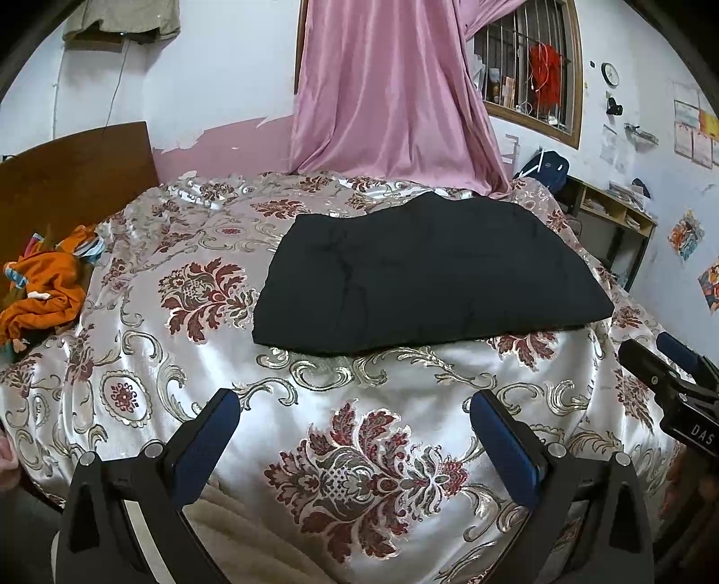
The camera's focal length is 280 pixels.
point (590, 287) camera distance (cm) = 31
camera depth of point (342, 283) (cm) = 34
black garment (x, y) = (427, 274)
